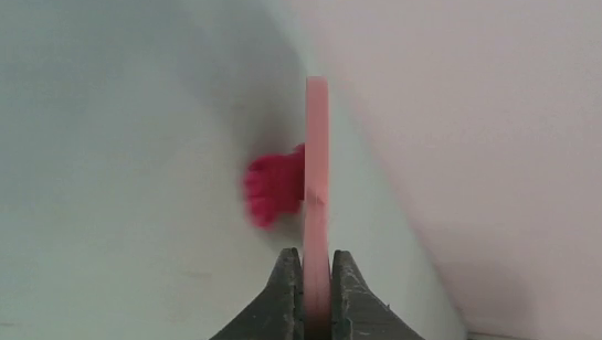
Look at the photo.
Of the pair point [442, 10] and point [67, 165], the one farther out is point [442, 10].
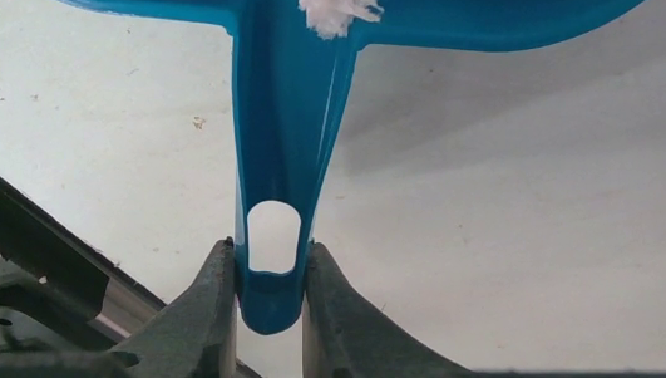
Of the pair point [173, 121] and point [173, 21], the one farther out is point [173, 121].
